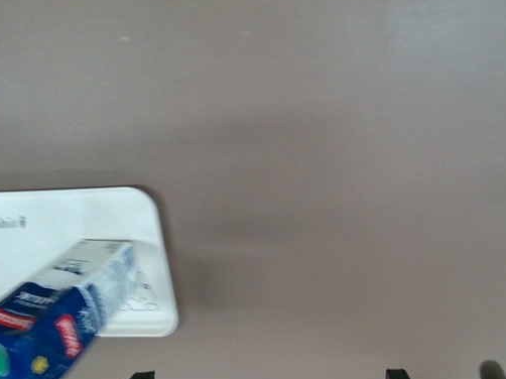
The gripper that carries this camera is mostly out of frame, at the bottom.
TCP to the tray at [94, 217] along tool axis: 35 cm
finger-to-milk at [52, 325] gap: 30 cm
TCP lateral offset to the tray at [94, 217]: Left 25 cm
